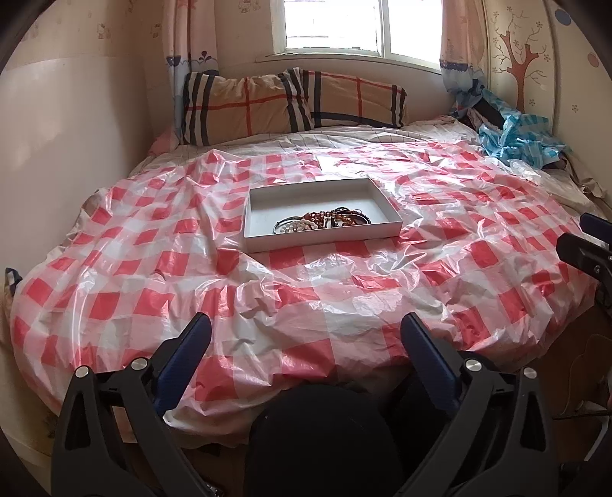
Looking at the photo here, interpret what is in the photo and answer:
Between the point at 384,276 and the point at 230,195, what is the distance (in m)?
0.46

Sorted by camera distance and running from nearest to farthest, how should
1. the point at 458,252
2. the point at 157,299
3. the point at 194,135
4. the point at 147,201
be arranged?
1. the point at 157,299
2. the point at 458,252
3. the point at 147,201
4. the point at 194,135

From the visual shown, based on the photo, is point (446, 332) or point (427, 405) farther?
point (446, 332)

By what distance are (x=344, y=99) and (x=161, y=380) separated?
126.2 centimetres

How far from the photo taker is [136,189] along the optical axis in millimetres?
617

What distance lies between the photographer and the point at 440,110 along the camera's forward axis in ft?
3.82

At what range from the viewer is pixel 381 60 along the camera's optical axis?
0.99 meters

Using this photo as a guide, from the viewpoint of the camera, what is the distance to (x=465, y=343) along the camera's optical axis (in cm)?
22.8

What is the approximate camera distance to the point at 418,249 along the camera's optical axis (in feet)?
1.26

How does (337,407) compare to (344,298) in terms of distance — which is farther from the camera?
(344,298)

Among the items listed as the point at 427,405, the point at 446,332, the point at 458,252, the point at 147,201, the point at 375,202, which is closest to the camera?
the point at 427,405

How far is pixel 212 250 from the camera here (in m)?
0.41

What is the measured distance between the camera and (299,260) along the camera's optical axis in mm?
383

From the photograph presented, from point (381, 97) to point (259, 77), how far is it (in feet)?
2.12

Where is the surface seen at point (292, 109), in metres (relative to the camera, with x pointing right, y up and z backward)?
(-0.054, 0.661, -0.976)

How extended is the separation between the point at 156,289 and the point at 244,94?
98.9 centimetres

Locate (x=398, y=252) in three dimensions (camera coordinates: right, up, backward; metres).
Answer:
(0.163, -0.006, -0.387)

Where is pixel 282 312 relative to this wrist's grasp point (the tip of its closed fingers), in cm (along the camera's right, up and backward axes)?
(-2.5, -3.8, -13.4)

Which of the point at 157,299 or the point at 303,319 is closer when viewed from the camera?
the point at 303,319

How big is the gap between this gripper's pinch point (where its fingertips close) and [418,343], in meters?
0.07

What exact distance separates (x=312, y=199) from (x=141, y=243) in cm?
40.6

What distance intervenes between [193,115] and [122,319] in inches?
39.72

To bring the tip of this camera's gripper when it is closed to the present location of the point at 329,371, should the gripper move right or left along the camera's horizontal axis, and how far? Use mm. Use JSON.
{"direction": "right", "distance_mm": 25}

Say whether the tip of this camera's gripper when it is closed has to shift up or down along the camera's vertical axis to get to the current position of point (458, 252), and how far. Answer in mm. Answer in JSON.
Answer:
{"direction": "up", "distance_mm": 30}

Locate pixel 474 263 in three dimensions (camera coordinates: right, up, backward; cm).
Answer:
(28.0, -2.4, -31.4)

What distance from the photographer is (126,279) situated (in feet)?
1.06

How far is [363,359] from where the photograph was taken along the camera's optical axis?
21.6 cm
